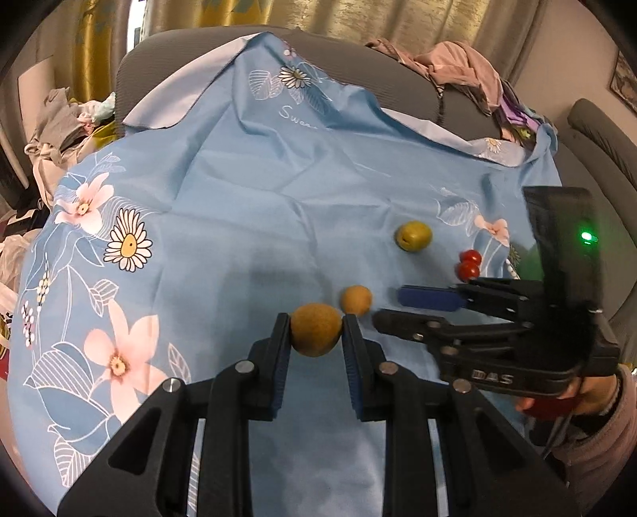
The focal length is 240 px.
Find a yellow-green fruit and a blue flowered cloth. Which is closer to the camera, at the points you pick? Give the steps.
Yellow-green fruit: pixel (414, 236), depth ≈ 25.4 cm
Blue flowered cloth: pixel (239, 191), depth ≈ 22.2 cm
Comparison: 22.2 < 25.4
Answer: blue flowered cloth
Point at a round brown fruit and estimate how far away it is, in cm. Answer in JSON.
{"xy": [315, 329], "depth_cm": 10.6}
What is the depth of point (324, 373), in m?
0.17
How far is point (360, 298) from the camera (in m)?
0.19
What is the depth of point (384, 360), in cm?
8.3
